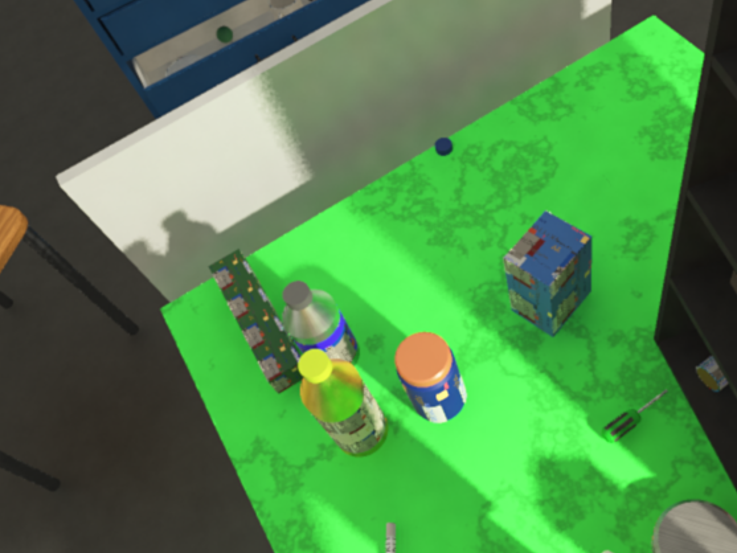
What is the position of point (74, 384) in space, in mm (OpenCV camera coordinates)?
(-678, 250, 1815)

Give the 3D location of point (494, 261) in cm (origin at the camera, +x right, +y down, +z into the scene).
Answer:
(16.1, -2.0, 97.3)

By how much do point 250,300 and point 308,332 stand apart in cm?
16.2

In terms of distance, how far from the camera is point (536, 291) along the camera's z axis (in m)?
0.832

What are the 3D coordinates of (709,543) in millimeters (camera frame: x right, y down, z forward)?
(327, 256, 713)

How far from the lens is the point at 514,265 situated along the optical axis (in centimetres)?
82.1

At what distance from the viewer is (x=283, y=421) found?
928 millimetres

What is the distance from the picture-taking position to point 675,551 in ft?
2.354

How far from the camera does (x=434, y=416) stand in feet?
2.806

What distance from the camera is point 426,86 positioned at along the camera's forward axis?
1165 mm

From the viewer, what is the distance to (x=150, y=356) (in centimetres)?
180.5

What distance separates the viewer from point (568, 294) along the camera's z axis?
85.7 centimetres

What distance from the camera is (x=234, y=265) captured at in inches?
40.11

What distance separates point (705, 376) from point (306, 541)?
471 millimetres
